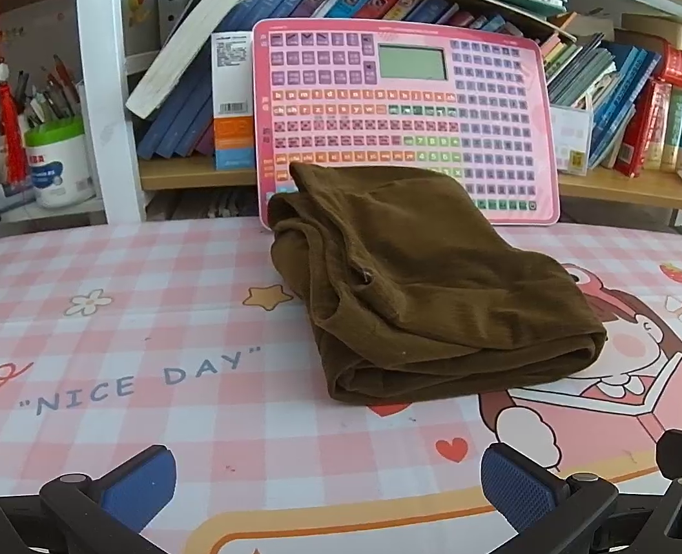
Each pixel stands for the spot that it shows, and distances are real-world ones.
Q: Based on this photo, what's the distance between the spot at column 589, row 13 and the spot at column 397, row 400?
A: 25.5 inches
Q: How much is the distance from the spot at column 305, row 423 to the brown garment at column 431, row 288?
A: 4.1 inches
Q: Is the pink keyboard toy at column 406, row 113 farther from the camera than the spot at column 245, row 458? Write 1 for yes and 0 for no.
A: 1
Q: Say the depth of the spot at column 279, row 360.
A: 11.2 inches
